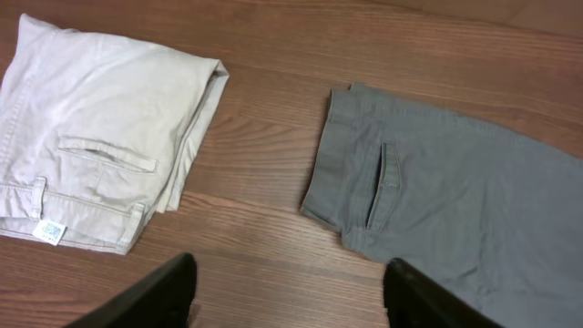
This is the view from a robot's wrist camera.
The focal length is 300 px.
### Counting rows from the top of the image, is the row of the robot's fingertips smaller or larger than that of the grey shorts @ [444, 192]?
The row number is larger for the robot's fingertips.

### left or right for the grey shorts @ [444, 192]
I'd say right.

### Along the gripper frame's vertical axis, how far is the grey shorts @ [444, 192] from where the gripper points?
You'd move 0.141 meters down.

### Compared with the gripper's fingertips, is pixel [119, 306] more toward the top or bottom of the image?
Pixel [119, 306] is closer to the bottom edge than the gripper's fingertips.

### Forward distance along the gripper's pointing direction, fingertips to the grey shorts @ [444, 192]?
The grey shorts @ [444, 192] is 0.277 meters ahead.

